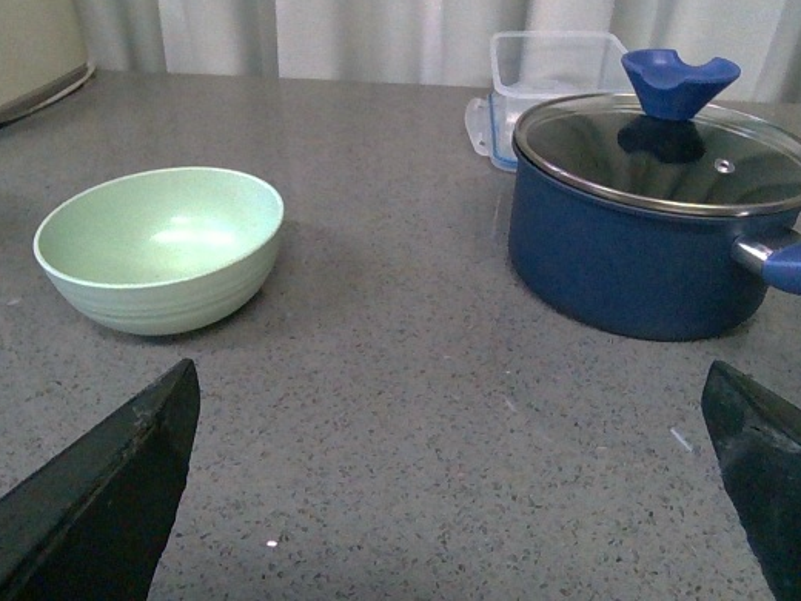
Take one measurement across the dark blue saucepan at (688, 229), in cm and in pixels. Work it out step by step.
Physical span ≈ 16.8 cm
Edge pixels: (642, 51), (716, 332)
Apparent span = √((716 - 642)² + (332 - 51)²) = 291 px
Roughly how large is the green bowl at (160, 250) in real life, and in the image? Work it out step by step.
Physical span ≈ 12.5 cm
Edge pixels: (34, 250), (276, 250)
Apparent span = 276 - 34 = 242 px
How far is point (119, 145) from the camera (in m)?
0.596
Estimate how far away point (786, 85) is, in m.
0.741
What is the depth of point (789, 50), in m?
0.707
